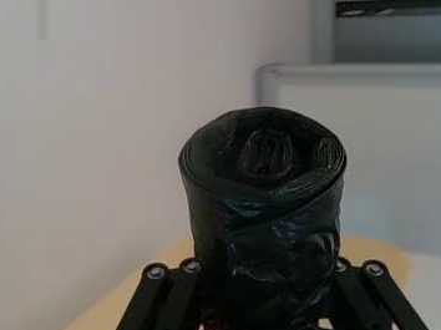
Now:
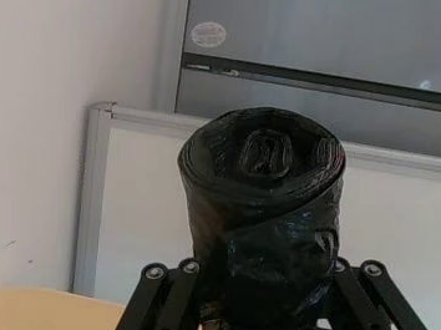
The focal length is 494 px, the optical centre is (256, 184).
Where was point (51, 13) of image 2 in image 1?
out of view
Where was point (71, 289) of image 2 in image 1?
hidden
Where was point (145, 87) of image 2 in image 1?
[306, 42]
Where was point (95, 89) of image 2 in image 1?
[263, 53]
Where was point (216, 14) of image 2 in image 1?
out of view
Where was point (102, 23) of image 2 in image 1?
out of view
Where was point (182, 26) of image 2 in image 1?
out of view
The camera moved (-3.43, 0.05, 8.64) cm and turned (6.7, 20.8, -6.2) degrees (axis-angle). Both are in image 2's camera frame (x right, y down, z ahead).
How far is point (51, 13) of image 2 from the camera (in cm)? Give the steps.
In image 1: out of view, so can't triangulate
Estimated depth ≈ 55.3 cm
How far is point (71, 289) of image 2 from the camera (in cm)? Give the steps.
In image 1: hidden, so can't triangulate
Estimated depth ≈ 72.7 cm
